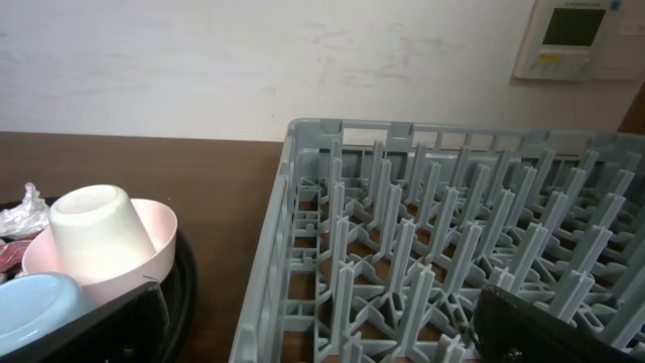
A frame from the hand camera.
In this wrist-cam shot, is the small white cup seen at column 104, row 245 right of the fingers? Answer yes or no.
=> No
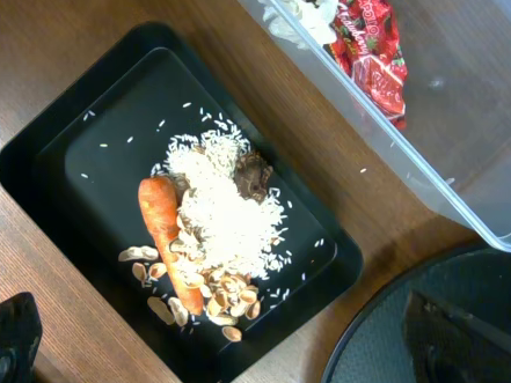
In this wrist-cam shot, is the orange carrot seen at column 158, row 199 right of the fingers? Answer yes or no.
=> No
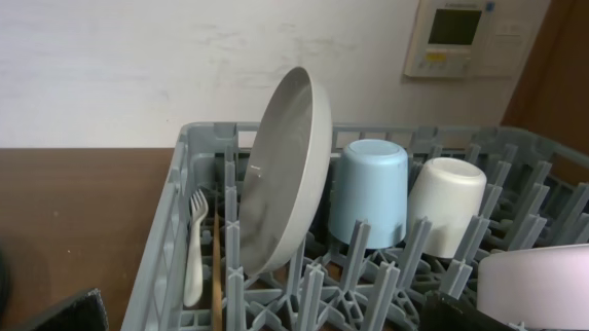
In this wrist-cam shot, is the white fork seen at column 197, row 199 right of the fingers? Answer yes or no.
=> No
